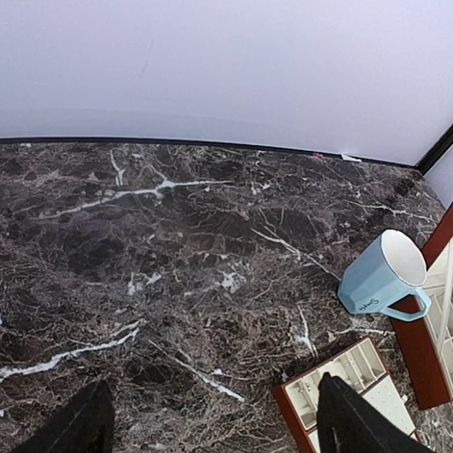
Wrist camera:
<question>How far is the blue mug displaced sideways from the gripper fingers, in metres?</question>
<answer>right 0.201 meters</answer>
<question>How far to go forward till I'm level with the blue mug, in metres?</question>
<answer>approximately 0.223 meters</answer>
